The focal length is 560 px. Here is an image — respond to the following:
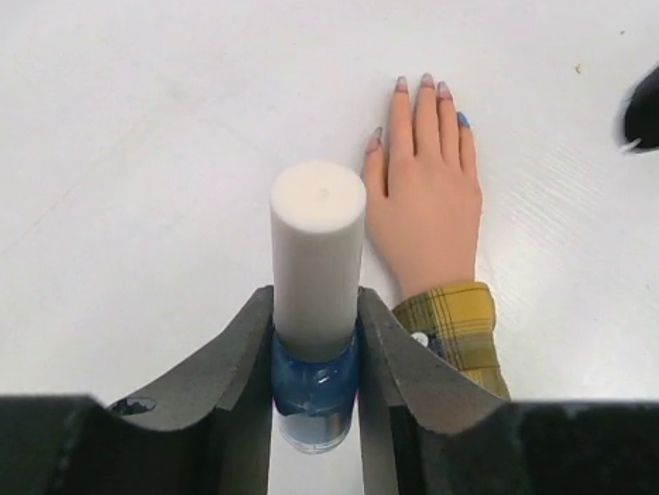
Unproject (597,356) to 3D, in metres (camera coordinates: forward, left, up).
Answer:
(0.385, -0.186, -0.075)

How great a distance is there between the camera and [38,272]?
0.41m

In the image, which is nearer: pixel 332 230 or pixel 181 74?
pixel 332 230

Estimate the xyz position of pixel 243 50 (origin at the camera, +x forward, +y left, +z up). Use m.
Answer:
(0.473, 0.074, 0.171)

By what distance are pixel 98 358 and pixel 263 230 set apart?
14.9 cm

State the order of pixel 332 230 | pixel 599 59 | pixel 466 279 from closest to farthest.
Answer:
pixel 332 230, pixel 466 279, pixel 599 59

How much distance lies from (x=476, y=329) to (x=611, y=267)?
0.441 feet

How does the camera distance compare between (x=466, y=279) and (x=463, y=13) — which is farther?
(x=463, y=13)

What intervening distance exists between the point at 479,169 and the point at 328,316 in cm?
35.8

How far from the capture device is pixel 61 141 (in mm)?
449

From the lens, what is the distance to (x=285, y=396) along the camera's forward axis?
119mm

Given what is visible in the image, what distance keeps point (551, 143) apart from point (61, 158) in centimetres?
39.4

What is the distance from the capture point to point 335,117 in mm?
449

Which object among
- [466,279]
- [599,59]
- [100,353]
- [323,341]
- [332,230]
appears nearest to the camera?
[332,230]

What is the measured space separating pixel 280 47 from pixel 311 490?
350 mm

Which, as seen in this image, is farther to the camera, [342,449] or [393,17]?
[393,17]

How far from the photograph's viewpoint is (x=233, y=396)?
7.8 cm

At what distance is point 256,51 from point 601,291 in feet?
1.10

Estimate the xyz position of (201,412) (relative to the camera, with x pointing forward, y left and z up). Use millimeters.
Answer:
(67, 16, -20)

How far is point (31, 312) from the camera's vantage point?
0.40 meters

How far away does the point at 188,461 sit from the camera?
0.05 metres

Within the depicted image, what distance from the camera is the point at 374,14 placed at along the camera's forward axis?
0.48 metres

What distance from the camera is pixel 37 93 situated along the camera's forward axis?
0.46 meters
